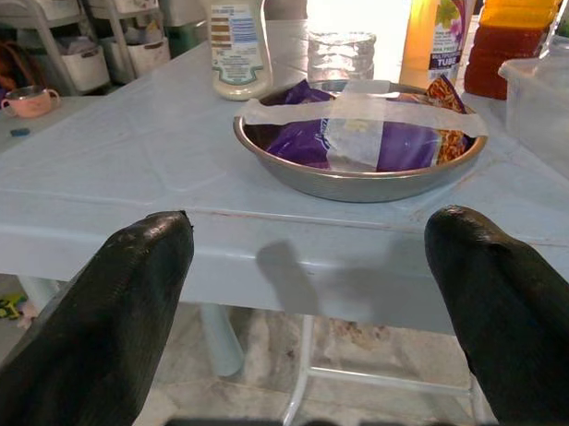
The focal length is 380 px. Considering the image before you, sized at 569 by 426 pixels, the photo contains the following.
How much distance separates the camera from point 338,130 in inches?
9.41

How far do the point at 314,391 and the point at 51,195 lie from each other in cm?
79.8

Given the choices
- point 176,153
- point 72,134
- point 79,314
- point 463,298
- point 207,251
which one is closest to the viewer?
point 79,314

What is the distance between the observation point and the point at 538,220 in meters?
0.21

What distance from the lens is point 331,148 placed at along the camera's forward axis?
0.23 metres

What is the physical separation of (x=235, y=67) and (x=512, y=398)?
0.35 metres

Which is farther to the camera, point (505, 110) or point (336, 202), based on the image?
point (505, 110)

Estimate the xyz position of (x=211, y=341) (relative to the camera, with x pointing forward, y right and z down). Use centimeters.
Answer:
(88.1, -17.0, 30.1)

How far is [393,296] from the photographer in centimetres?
18.7

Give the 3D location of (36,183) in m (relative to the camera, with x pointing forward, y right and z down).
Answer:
(0.261, -0.173, -0.020)

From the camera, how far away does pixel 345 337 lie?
1.01 metres

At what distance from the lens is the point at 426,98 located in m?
0.28

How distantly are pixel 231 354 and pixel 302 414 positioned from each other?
0.706 ft

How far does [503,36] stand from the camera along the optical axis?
349 millimetres

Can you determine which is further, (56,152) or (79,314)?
(56,152)

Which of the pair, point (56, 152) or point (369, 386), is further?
point (369, 386)

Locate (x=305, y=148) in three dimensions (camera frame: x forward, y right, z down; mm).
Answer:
(239, 13, -41)

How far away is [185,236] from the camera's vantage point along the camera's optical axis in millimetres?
97

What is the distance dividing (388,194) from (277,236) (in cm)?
6.7

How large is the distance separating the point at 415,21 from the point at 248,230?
26.7 cm

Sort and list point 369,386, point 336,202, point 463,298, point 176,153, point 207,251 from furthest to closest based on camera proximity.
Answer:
point 369,386 → point 176,153 → point 336,202 → point 207,251 → point 463,298

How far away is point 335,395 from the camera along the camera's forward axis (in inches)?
34.29

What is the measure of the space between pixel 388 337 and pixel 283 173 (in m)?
0.91
